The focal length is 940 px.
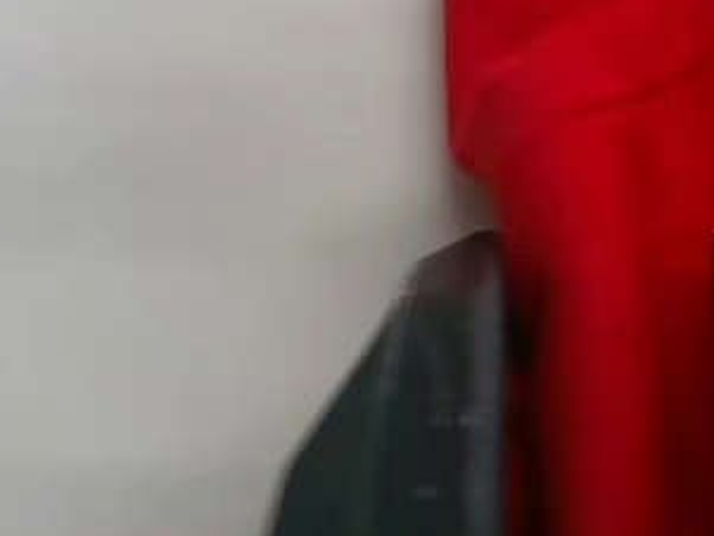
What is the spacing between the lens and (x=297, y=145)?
111 mm

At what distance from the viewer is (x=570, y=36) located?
10.8cm

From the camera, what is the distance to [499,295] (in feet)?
0.234

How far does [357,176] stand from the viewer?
0.108 m

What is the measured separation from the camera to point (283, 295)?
104mm

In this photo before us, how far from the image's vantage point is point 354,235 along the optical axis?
0.105m

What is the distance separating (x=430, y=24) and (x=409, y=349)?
5.9cm

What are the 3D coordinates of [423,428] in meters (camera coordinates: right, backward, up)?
(0.005, -0.065, -0.011)

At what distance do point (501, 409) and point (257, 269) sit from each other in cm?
4.3

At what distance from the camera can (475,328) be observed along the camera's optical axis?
69mm

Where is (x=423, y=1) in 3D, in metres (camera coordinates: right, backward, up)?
(0.008, -0.117, 0.034)

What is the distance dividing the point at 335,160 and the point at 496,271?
39mm

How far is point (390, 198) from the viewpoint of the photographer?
4.16 inches

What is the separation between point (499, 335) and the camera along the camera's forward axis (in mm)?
70

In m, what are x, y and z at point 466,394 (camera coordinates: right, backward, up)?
(0.008, -0.066, -0.009)
